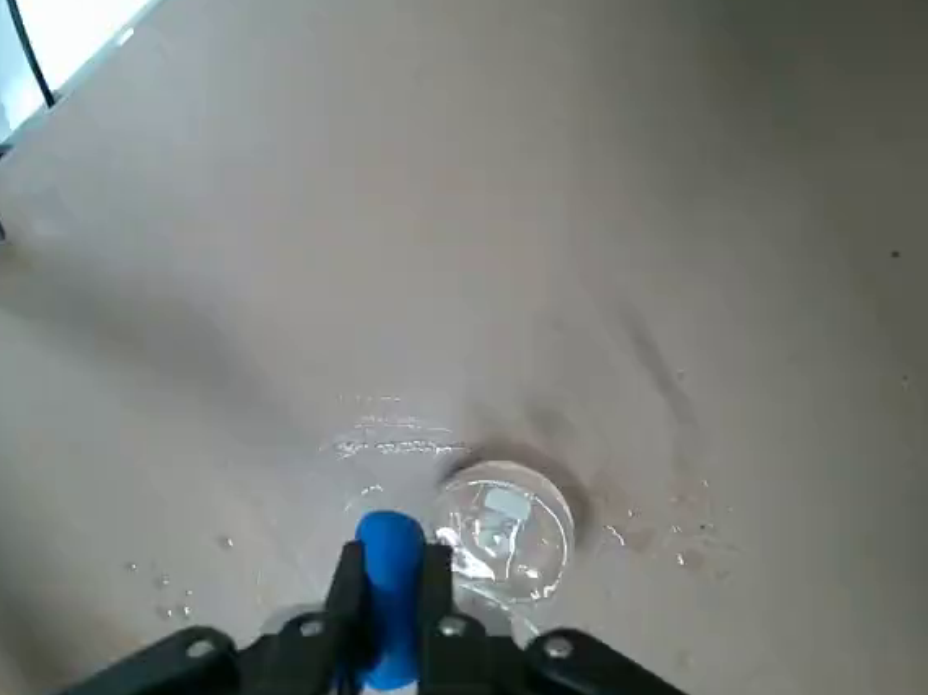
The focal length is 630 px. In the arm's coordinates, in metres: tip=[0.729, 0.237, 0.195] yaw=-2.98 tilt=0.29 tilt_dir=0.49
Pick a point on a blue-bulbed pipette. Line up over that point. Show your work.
Blue-bulbed pipette: pixel (388, 586)
Where the gripper would land: (517, 384)
Error right in the picture ≈ 0.003 m
Error up in the picture ≈ 0.009 m, after correcting for the viewing angle (in raw pixels, the point is below the landing spot)
Picture right, in the arm's axes = (cos(yaw), sin(yaw)) = (cos(-2.98), sin(-2.98)) = (-0.987, -0.161)
Picture up, in the arm's axes = (-sin(yaw), cos(yaw)) = (0.161, -0.987)
Move = error right × picture right + error up × picture up = 0.003 × (-0.987, -0.161) + 0.009 × (0.161, -0.987) = (-0.002, -0.009) m
Goal = tip + move = (0.729, 0.237) + (-0.002, -0.009) = (0.727, 0.228) m
Length of the move = √((-0.002)² + (-0.009)²) = 0.009 m
Lined up to begin with (within 0.02 m)? 0.009 < 0.02, so yes
